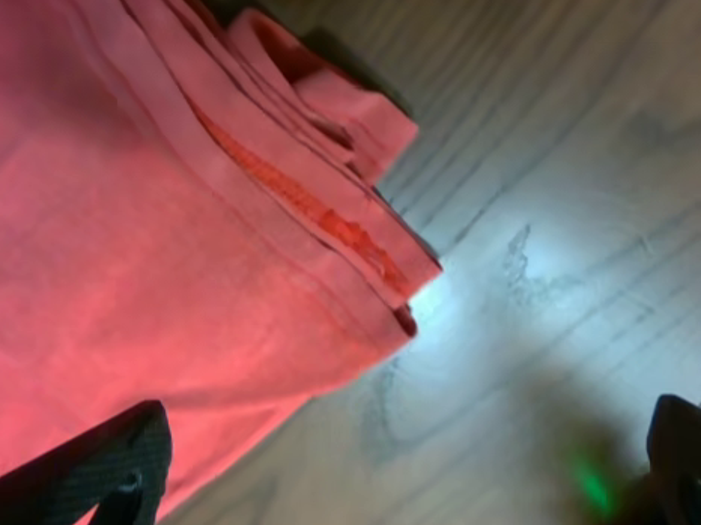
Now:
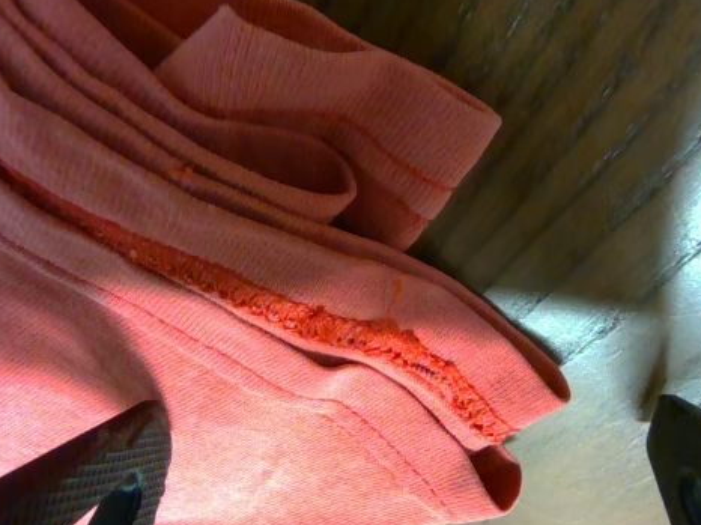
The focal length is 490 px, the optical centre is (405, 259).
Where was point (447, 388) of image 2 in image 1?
[382, 266]
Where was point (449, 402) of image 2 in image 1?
[382, 275]
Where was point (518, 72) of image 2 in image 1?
[423, 111]
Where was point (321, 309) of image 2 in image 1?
[331, 211]
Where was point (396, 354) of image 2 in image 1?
[357, 245]
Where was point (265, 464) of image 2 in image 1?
[264, 331]
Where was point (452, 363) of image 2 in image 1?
[385, 251]
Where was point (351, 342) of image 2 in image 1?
[339, 234]
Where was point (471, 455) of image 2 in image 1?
[393, 311]
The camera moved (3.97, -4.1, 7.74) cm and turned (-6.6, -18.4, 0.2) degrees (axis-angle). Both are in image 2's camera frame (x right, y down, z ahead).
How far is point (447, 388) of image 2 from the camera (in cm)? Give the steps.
Same point in image 1: (382, 266)
Lens distortion: small
With the camera's turn undone = (382, 266) rotated by (6.6, 18.4, -0.2) degrees = (543, 208)
Disparity in y = 208 - 388 = -180 px
Pixels from centre = 208 - 259 = -51 px
Depth = (focal length * move down - pixels from centre * move ahead) / disparity = (490 * (-4.1) - (-51) * 7.74) / (-180) = (-2009 - (-394.74)) / (-180) = -1614.26 / (-180) = 9.0 cm
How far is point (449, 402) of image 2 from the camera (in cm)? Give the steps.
Same point in image 1: (382, 275)
Lens distortion: small
With the camera's turn undone = (382, 275) rotated by (6.6, 18.4, -0.2) degrees = (543, 217)
Disparity in y = 217 - 402 = -185 px
Pixels from centre = 217 - 259 = -42 px
Depth = (focal length * move down - pixels from centre * move ahead) / disparity = (490 * (-4.1) - (-42) * 7.74) / (-185) = (-2009 - (-325.08)) / (-185) = -1683.92 / (-185) = 9.1 cm
